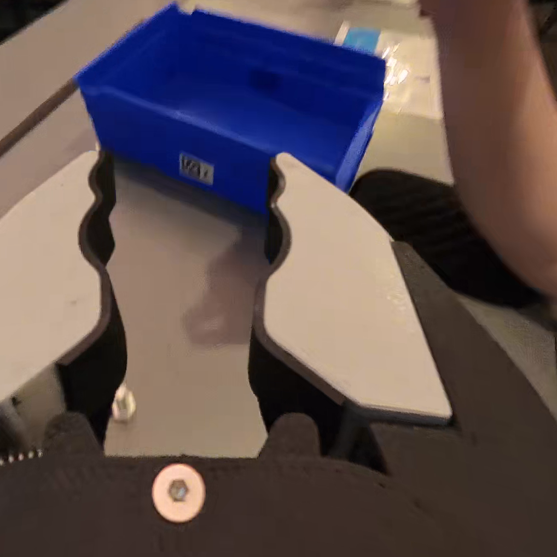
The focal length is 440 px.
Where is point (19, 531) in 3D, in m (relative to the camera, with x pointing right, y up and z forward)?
(-0.028, -0.026, 0.049)

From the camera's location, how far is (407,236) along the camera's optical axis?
1.516 feet

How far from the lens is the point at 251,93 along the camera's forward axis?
566 mm

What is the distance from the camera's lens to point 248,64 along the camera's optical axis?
53.5cm

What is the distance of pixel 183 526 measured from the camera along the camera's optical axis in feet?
0.176

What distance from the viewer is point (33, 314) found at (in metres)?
0.072

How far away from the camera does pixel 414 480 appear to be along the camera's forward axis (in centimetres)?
6.5

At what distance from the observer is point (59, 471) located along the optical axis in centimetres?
5.4

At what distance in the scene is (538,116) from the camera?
349 millimetres

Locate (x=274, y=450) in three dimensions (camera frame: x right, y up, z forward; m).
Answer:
(-0.002, -0.021, 0.064)

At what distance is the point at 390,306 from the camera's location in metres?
0.085
